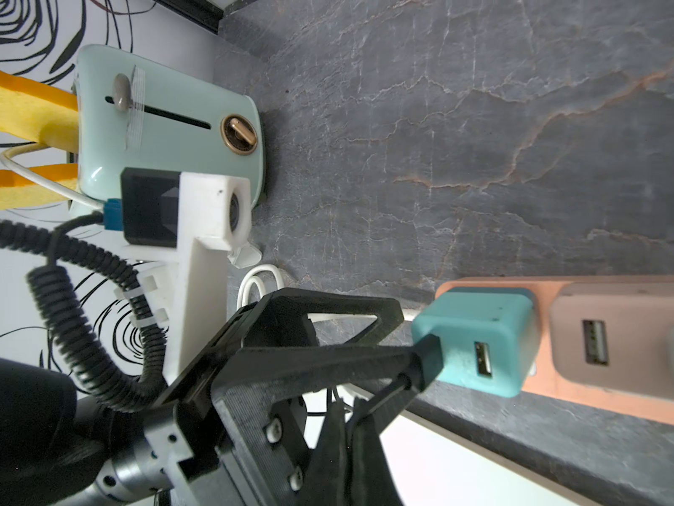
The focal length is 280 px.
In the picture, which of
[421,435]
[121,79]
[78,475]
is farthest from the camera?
[121,79]

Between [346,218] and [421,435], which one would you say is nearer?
[421,435]

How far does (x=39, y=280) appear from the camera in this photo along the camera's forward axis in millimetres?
98

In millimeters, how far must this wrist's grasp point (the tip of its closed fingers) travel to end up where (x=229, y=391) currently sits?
41

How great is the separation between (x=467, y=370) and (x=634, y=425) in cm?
9.5

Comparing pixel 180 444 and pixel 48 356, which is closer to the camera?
pixel 180 444

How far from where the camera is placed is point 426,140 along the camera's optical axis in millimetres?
199

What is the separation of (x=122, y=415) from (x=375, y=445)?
0.130 meters

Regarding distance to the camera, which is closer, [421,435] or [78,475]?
[78,475]

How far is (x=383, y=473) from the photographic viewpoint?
2.48 inches

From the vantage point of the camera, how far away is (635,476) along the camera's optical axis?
125mm

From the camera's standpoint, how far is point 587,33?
137 millimetres

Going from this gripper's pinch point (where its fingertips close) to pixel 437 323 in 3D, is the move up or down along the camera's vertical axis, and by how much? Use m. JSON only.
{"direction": "up", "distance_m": 0.023}

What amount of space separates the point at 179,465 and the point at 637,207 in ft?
0.708

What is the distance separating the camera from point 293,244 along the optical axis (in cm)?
30.9

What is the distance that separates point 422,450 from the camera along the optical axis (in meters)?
0.186

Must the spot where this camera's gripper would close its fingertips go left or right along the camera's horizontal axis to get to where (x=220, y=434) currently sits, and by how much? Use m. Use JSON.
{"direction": "left", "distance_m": 0.047}

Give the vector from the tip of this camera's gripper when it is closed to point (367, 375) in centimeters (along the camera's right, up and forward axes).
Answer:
(0.8, 0.6, 1.5)

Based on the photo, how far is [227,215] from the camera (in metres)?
0.122

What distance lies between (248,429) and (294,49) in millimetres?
335

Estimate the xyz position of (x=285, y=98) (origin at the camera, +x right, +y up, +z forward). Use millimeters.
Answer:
(-57, 161, 319)

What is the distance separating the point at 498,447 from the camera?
0.543 feet

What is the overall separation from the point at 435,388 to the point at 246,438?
140mm

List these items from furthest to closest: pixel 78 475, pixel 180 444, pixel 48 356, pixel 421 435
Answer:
1. pixel 48 356
2. pixel 421 435
3. pixel 78 475
4. pixel 180 444

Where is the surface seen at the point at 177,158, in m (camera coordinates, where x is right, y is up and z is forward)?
(-0.144, 0.080, 0.261)

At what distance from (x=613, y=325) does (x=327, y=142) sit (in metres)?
0.242

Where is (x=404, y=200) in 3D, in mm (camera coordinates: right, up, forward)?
(51, 37, 212)
